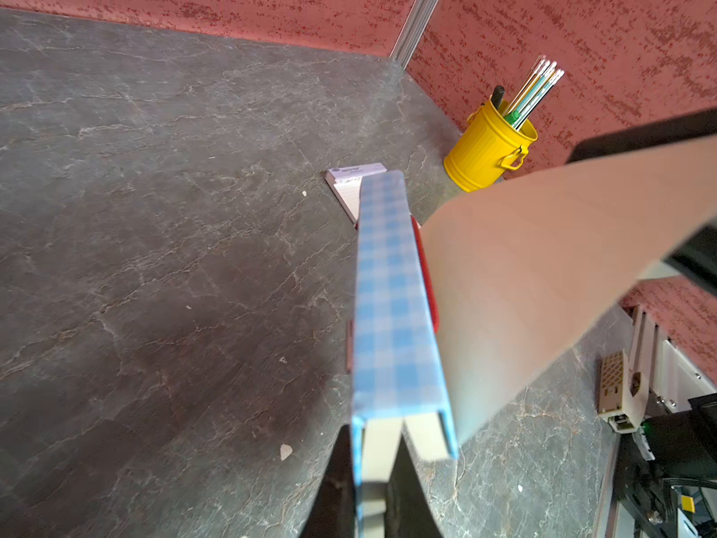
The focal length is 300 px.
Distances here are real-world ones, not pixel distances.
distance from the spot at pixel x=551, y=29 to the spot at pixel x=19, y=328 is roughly 78.9 centimeters
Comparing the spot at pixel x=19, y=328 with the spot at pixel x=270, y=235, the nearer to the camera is the spot at pixel x=19, y=328.
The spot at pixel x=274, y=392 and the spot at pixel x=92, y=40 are 40.0 centimeters apart.
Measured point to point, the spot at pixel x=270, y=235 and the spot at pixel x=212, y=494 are 19.4 centimeters apart.
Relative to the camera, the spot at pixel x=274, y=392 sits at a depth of 22.7 centimeters.
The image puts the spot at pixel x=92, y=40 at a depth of 33.3 centimeters.
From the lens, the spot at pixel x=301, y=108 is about 43.4 centimeters away.
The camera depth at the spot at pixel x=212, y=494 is 18.4 centimeters.
